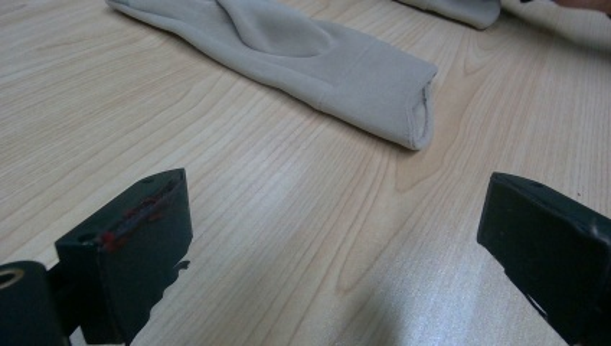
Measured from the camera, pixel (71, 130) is 155 millimetres away.
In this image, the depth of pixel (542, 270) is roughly 70 millimetres.
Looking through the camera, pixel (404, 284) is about 124 millimetres away.
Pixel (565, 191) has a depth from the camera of 164 millimetres.
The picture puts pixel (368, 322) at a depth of 114 millimetres.
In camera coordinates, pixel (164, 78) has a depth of 186 millimetres.
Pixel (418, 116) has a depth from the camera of 182 millimetres.
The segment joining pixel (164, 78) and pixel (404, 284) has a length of 171 millimetres.
